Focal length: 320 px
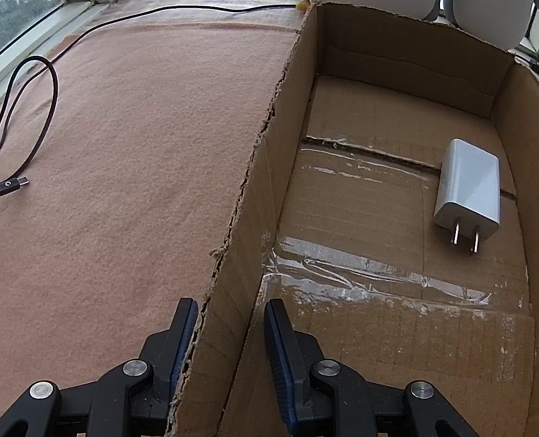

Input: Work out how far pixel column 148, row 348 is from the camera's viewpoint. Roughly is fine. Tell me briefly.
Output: I'd say 84 mm.
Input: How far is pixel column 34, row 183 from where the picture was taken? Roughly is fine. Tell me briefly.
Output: It's roughly 175 mm from the lens.
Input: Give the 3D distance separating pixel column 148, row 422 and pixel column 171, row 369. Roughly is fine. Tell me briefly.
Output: Best guess: 17 mm.
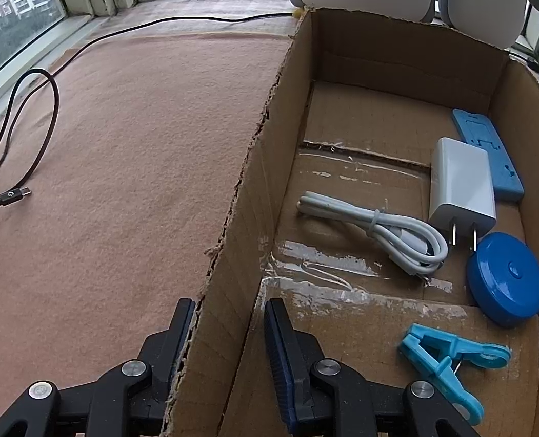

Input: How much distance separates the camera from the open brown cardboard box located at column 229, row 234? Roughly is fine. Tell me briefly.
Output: Roughly 87 mm.
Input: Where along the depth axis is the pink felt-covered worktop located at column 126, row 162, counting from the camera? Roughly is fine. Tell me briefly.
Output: 190 mm or so.
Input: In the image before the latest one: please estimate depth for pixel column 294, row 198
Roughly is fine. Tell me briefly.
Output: I'd say 165 mm.
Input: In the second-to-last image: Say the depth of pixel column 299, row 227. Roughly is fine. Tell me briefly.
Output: Looks like 156 mm.
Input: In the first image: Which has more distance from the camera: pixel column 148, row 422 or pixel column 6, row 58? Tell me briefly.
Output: Looks like pixel column 6, row 58.
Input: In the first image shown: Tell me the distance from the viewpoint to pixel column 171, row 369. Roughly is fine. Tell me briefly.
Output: About 74 mm.
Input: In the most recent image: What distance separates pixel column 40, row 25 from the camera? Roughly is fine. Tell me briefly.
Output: 314 mm or so.
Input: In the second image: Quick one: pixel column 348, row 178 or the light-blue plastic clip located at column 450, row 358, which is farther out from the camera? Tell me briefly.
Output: The more distant is pixel column 348, row 178.
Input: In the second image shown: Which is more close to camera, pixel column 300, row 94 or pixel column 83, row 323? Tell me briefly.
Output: Closer: pixel column 83, row 323
